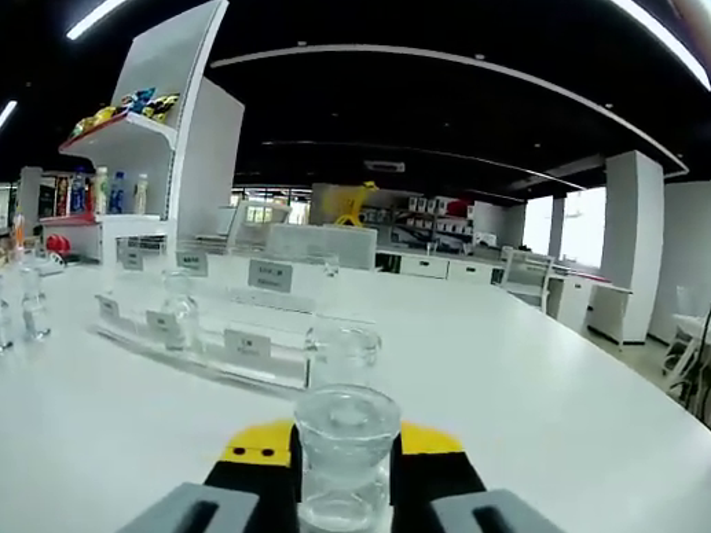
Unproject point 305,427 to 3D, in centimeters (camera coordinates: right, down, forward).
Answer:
(-1.7, 5.4, 8.6)

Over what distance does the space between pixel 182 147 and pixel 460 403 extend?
4.309 ft

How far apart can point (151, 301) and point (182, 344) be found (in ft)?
0.250

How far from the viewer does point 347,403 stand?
0.328 ft

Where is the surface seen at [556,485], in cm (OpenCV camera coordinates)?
(14.9, 15.6, 12.6)

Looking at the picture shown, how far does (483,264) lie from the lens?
2320 millimetres

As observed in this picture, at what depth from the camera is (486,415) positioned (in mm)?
230

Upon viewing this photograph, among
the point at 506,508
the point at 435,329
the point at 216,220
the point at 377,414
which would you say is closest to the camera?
the point at 506,508

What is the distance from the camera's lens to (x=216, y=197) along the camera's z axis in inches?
125.90

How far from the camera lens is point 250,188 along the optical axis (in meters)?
5.522

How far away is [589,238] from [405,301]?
4905 mm

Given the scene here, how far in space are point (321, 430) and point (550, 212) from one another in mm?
6073

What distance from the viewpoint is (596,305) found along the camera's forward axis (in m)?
2.935

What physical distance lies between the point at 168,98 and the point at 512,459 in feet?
4.869

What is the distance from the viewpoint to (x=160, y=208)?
100.0cm

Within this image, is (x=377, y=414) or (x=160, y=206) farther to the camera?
(x=160, y=206)

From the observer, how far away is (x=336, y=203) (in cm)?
274.0

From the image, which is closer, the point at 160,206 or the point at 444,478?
the point at 444,478

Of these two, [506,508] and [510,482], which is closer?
[506,508]

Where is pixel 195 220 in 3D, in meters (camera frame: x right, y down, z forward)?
(-1.750, -0.532, 2.839)

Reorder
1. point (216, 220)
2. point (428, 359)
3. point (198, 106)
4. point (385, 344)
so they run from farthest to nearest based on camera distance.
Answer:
point (216, 220) → point (198, 106) → point (385, 344) → point (428, 359)

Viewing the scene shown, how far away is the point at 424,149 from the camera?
490.6 cm

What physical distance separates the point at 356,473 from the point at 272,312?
217 mm
